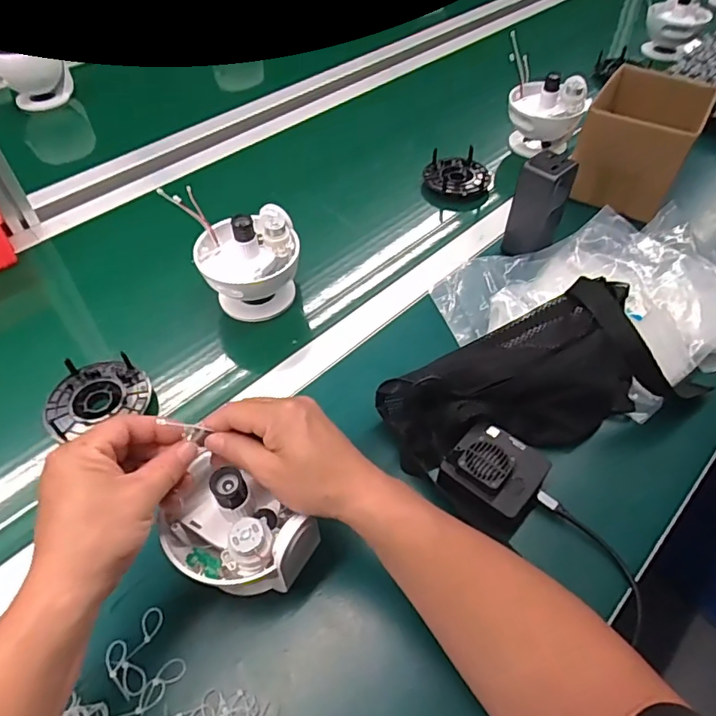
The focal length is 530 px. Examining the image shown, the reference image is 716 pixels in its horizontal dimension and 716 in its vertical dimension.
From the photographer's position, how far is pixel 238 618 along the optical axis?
1.389 ft

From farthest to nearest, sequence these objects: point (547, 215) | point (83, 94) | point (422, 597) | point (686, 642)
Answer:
point (686, 642) → point (83, 94) → point (547, 215) → point (422, 597)

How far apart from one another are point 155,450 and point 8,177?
52.1 centimetres

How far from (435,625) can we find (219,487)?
0.587 ft

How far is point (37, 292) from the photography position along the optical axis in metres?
0.786

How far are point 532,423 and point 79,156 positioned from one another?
3.313 feet

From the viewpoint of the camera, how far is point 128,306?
891 millimetres

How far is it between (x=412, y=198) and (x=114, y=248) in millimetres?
469

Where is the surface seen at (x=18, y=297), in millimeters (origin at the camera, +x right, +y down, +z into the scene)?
(-498, -89, 772)

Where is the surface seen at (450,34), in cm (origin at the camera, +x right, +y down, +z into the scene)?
(19.6, -68.9, 112.0)

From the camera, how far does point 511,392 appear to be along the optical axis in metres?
0.493

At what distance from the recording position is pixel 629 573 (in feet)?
1.434

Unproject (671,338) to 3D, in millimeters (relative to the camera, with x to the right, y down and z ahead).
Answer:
(337, -21, 566)

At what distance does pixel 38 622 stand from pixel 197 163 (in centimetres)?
73.5

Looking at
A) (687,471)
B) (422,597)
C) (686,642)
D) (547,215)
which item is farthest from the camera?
(686,642)

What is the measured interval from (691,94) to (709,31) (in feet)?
1.419

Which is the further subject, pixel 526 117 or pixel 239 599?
pixel 526 117

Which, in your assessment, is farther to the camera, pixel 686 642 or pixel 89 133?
pixel 686 642

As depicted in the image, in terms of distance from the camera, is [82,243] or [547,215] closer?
[547,215]

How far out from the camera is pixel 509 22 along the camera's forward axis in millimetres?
1135

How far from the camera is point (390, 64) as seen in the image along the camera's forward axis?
41.61 inches

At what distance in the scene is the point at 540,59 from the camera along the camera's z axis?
1031 mm

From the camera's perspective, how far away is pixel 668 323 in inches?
22.64
